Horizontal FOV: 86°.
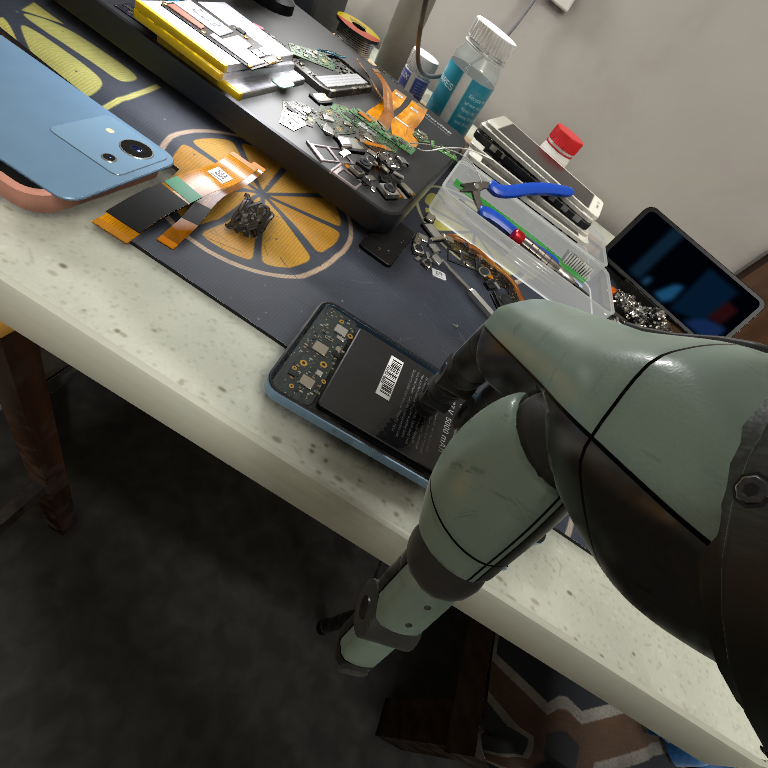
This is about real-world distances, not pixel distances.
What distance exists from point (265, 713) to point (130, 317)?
807mm

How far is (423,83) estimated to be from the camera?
0.492 m

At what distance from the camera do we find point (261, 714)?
709 millimetres

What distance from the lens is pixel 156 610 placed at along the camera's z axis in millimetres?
720

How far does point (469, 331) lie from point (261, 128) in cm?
18.7

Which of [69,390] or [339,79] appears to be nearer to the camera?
[339,79]

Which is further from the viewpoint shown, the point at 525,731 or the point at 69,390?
the point at 69,390

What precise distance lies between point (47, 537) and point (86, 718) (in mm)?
286

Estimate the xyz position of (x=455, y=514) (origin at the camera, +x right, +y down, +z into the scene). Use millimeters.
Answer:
(16, 30, 94)

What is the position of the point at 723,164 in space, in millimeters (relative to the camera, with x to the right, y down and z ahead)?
(471, -305, 570)

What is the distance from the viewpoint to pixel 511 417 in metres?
0.088

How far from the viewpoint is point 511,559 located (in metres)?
0.097

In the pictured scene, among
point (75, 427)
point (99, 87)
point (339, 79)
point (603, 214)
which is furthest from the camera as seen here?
point (75, 427)

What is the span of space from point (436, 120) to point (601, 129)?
0.319 metres

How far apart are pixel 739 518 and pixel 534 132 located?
723 millimetres

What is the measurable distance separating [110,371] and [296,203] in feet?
0.514

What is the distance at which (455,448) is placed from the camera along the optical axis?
0.096 meters

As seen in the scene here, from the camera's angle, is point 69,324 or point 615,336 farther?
point 69,324

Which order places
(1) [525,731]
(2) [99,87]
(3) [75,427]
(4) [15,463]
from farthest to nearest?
(3) [75,427]
(4) [15,463]
(1) [525,731]
(2) [99,87]

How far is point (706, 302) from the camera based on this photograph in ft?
1.517

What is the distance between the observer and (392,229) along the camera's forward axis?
0.944 feet

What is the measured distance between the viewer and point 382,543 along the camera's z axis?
0.644ft

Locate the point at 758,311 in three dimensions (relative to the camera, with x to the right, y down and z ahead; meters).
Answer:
(0.413, -0.080, 0.453)
